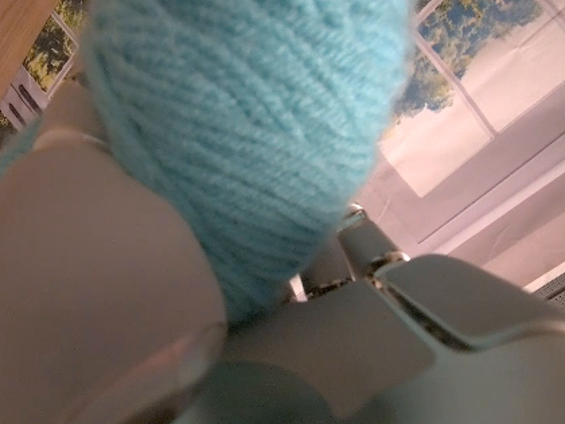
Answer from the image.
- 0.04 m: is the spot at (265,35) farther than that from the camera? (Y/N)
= Y
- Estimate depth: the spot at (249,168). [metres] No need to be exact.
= 0.07
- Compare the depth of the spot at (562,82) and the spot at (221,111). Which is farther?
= spot at (562,82)
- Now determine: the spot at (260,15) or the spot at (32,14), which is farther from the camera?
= spot at (32,14)
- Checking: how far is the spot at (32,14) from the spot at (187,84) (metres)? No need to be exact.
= 0.67
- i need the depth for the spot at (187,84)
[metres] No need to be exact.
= 0.07
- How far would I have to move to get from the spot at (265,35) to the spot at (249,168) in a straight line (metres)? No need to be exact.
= 0.03
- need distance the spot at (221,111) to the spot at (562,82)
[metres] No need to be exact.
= 0.61
